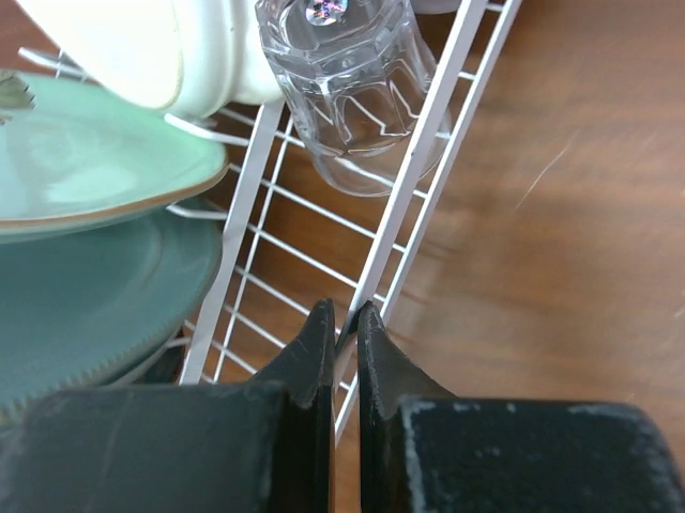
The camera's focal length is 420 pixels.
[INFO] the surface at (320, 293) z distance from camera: 26.9 centimeters
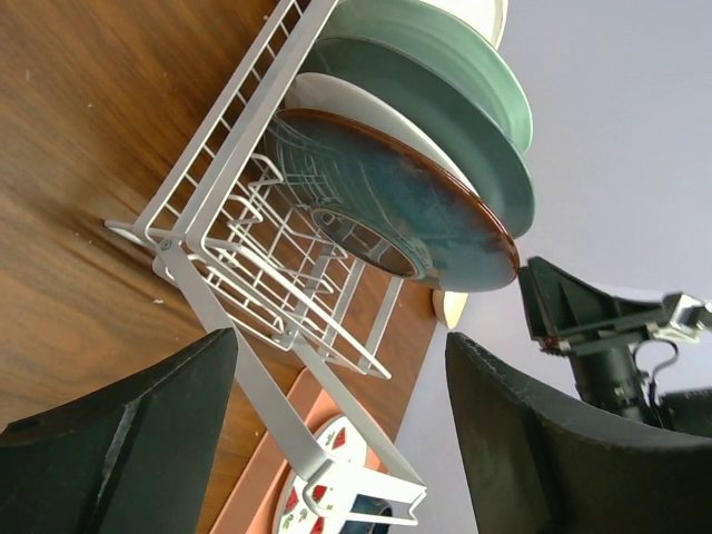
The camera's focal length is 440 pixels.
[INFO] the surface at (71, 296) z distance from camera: 29.2 centimeters
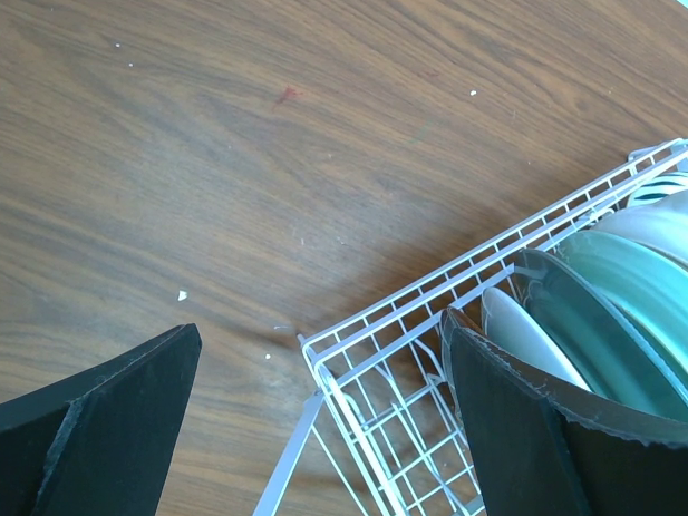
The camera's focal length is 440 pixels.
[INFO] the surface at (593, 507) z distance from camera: 6.4 centimeters
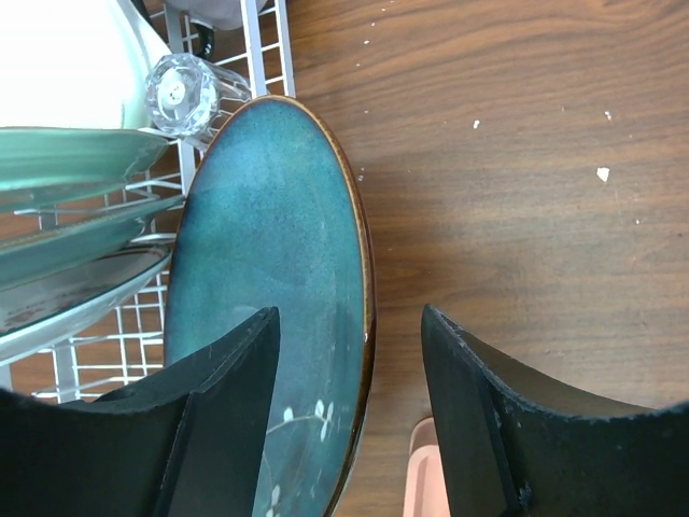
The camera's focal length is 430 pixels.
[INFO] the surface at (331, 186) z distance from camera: 16.5 centimeters
